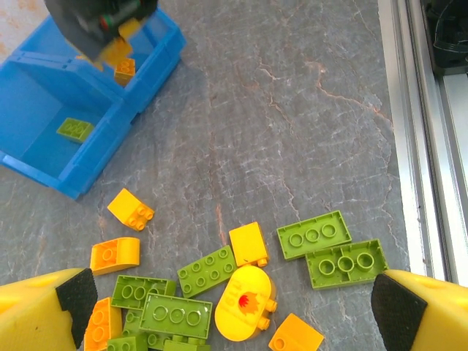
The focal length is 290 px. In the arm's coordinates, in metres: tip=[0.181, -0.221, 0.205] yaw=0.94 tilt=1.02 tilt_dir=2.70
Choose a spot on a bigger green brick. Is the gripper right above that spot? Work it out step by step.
Bigger green brick: pixel (215, 268)
Spot straight below the gripper: (301, 321)
Gap right in the image ≈ -0.081 m
Gap up in the image ≈ 0.051 m
Image right, in the arm's axes = (cos(yaw), sin(yaw)) = (cos(0.94), sin(0.94)) = (0.590, 0.808)
Image up, in the arm's axes = (-sin(yaw), cos(yaw)) = (-0.808, 0.590)
Move = gap right · image right + gap up · image up = -0.081 · (0.590, 0.808) + 0.051 · (-0.808, 0.590) = (-0.089, -0.035) m
Goal = tip + move = (0.181, -0.221) + (-0.089, -0.035) = (0.092, -0.256) m
Length of the move = √((-0.089)² + (-0.035)²) = 0.096 m
Lined up (within 0.02 m)? 0.096 ≥ 0.02, so no
